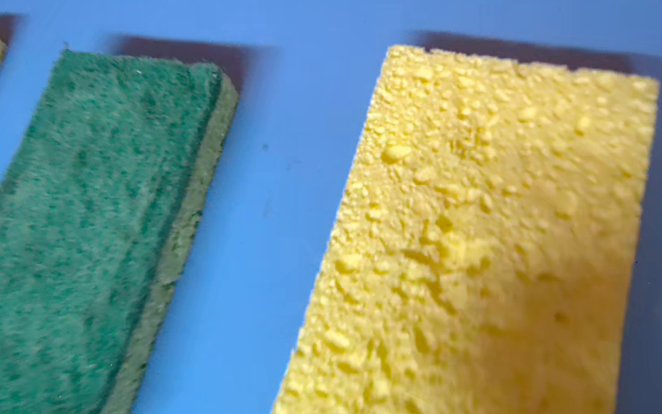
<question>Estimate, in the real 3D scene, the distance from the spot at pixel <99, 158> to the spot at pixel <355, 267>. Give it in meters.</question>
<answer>0.093 meters.</answer>
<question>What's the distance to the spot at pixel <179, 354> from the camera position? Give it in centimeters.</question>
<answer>16.8 centimeters.</answer>
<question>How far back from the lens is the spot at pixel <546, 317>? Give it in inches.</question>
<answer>5.1 inches.</answer>
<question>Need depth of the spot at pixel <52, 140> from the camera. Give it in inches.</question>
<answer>7.4 inches.</answer>
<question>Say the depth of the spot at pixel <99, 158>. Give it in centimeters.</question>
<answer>17.8 centimeters.</answer>
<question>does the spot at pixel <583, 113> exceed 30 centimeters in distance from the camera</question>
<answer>No.</answer>
